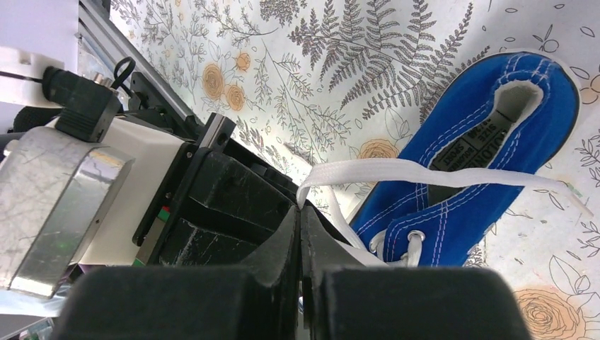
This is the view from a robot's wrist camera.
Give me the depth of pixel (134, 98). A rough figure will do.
Depth: 17 in.

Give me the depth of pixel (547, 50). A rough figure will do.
Depth: 7 in.

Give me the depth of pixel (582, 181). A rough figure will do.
Depth: 7 in.

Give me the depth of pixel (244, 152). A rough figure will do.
Depth: 7 in.

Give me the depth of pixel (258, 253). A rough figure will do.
Depth: 3 in.

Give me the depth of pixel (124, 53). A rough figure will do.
Depth: 18 in.

